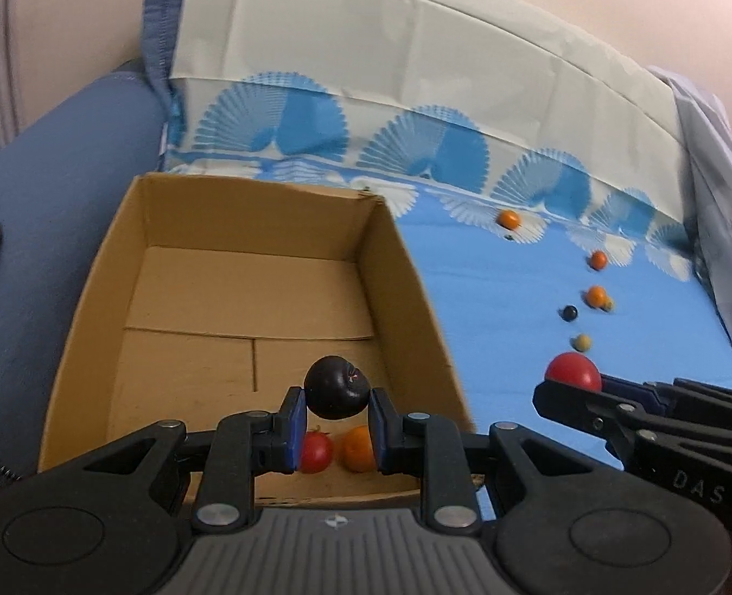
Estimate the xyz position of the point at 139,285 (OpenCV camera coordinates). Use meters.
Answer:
(-0.249, -0.013, 0.396)

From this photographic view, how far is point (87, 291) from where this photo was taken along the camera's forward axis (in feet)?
0.831

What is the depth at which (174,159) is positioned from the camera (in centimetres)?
63.0

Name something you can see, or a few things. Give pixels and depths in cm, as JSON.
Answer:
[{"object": "dark plum", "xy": [336, 388], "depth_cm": 14.5}, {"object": "open cardboard box", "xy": [80, 317], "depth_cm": 23.9}, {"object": "smaller red tomato", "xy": [317, 453], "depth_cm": 30.6}]

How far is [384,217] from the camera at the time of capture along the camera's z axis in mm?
452

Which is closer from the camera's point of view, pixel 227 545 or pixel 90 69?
pixel 227 545

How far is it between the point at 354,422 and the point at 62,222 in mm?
338

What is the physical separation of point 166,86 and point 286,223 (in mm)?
380

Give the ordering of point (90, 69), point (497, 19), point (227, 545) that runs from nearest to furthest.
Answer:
point (227, 545) < point (497, 19) < point (90, 69)

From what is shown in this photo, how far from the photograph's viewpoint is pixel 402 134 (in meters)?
0.701

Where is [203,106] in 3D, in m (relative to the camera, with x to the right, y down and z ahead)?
(-0.272, -0.327, 0.593)

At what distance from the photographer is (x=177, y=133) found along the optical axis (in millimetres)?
606

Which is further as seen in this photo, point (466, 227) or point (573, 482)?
point (466, 227)

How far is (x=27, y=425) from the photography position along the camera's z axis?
8.21 inches

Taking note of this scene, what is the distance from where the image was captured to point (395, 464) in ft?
0.328

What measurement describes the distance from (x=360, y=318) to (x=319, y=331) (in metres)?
0.052

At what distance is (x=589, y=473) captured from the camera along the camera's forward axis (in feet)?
0.231

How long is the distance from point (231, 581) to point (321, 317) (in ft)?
1.322
